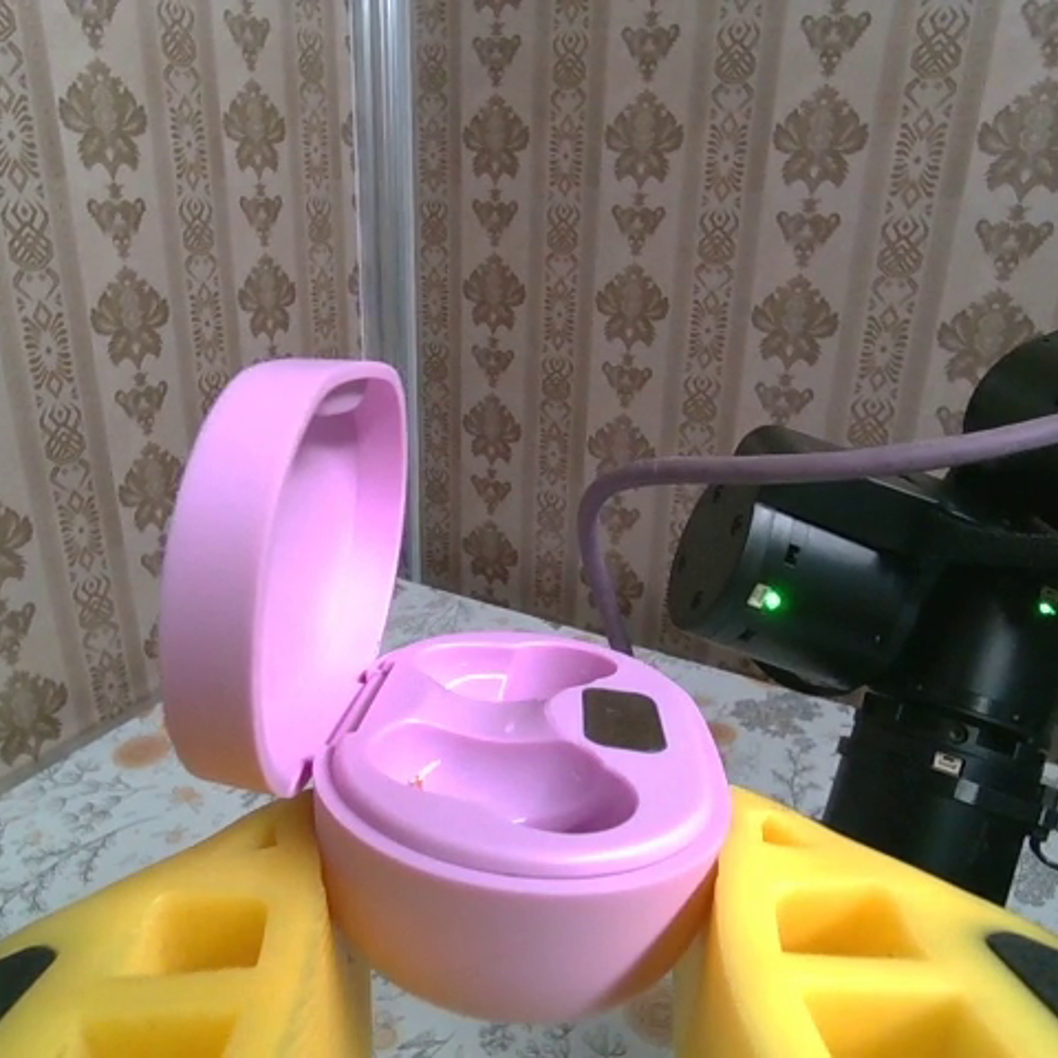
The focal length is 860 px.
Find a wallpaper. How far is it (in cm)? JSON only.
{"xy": [69, 210], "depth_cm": 58.3}
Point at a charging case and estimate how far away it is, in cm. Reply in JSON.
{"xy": [521, 792], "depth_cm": 8.2}
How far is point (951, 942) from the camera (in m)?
0.06
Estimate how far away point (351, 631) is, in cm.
10.4
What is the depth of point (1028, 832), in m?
0.26
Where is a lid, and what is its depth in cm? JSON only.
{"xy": [329, 457], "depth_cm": 10.1}
